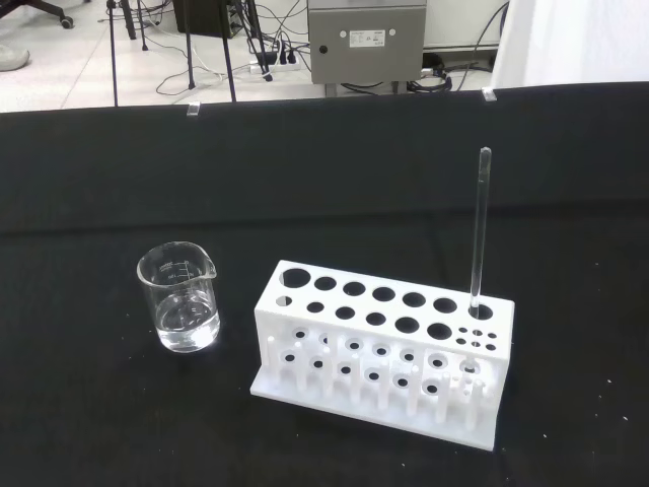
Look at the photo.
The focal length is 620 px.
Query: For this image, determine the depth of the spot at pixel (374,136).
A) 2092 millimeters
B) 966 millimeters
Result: B
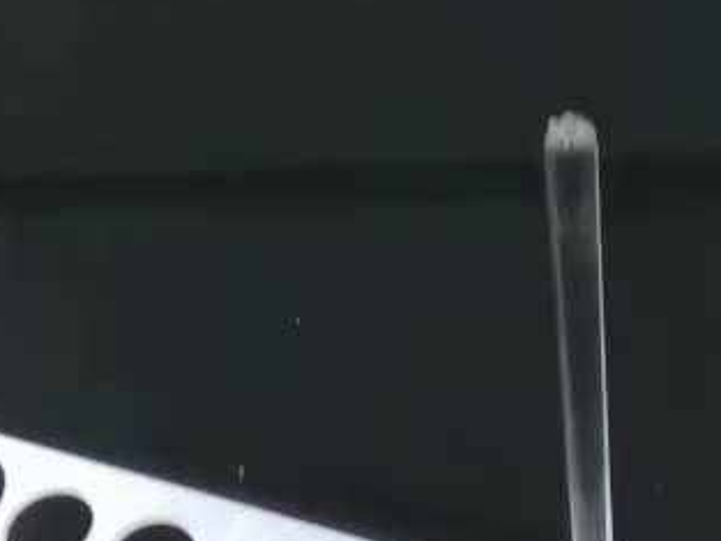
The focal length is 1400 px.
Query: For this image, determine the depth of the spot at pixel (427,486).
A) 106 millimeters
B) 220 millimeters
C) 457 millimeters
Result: C
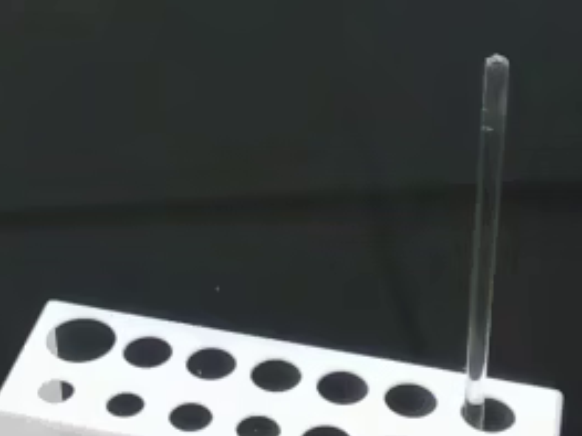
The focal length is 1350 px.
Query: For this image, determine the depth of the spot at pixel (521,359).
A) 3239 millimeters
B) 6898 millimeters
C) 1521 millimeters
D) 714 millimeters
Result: D
